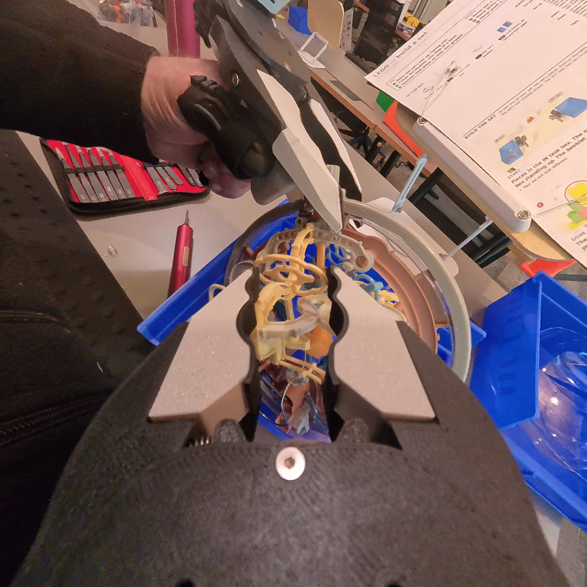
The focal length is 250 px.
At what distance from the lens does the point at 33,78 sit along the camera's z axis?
0.502 feet

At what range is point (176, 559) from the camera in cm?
3.8

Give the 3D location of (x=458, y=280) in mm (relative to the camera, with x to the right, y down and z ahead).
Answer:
(329, -25, 492)

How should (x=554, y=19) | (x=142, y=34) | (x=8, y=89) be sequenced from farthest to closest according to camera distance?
(x=142, y=34) > (x=554, y=19) > (x=8, y=89)

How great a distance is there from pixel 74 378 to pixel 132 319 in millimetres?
132

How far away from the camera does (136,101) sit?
167mm

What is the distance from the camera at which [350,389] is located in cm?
6.8

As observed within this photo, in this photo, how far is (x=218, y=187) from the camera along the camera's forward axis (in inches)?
8.48

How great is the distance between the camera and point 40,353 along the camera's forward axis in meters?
0.123

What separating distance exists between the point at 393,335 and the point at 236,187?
18.6cm

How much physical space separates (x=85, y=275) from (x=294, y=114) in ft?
0.860

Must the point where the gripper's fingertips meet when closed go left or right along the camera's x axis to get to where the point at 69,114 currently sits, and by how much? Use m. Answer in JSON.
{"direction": "left", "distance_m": 0.154}

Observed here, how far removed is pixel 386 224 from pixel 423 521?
144mm

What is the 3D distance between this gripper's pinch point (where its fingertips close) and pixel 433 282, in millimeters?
90

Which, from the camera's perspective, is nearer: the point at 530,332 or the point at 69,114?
the point at 69,114

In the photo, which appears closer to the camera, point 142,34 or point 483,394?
point 483,394

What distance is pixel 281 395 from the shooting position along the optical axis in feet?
0.760

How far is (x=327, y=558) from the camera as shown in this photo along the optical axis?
3.8 cm

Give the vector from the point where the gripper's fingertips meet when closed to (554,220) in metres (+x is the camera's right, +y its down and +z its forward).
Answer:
(0.313, -0.072, 0.144)

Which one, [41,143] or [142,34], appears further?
[142,34]

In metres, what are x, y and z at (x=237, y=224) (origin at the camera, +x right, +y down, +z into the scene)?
(-0.088, -0.107, 0.385)

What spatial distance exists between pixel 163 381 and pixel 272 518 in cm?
4.5

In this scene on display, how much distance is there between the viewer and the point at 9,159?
0.300m

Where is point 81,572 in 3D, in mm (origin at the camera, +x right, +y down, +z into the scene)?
(-32, 42, 37)

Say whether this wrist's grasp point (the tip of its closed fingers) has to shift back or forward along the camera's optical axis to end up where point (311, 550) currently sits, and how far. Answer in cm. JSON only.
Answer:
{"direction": "back", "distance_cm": 11.3}

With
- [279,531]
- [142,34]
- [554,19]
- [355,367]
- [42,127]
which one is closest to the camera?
[279,531]

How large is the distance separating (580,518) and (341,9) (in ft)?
7.761
